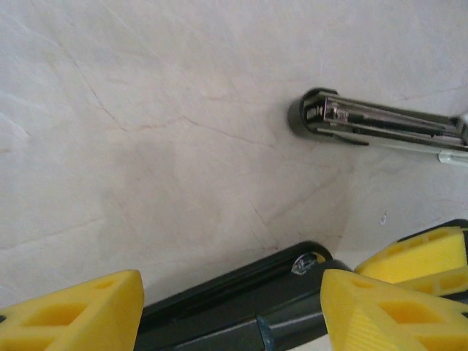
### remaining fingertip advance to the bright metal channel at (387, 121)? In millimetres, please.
108

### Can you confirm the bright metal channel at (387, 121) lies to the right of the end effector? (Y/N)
Y

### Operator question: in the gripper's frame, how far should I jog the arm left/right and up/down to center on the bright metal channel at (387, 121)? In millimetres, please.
99 to the right; 25 up

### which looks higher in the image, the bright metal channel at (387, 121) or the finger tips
the bright metal channel at (387, 121)

